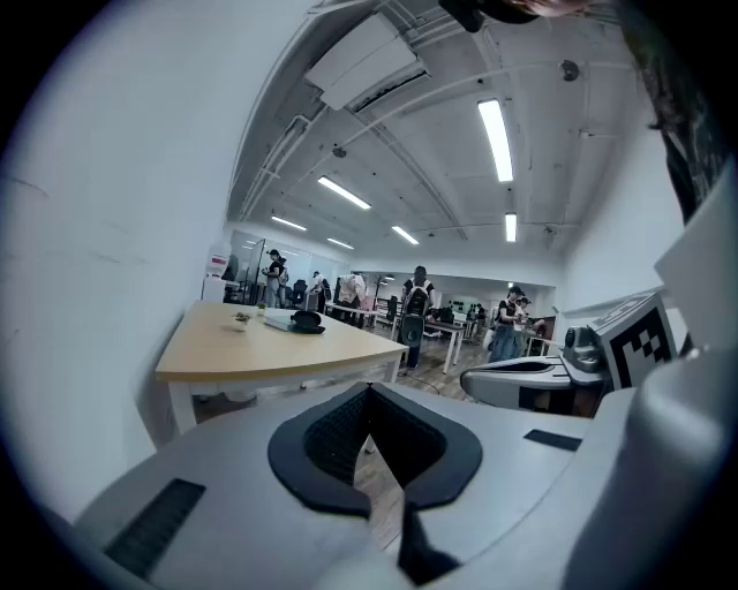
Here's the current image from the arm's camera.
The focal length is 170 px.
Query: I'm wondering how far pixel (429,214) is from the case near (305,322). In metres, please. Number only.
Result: 4.69
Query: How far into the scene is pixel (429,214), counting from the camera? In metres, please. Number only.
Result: 4.39
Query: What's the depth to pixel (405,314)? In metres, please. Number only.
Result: 2.40
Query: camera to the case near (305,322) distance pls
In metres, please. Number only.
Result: 0.88
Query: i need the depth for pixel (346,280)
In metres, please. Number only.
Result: 2.82
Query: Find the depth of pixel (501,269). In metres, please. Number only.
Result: 4.34
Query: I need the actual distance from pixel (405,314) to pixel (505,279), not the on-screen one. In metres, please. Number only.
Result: 3.99
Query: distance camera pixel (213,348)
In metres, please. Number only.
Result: 0.40
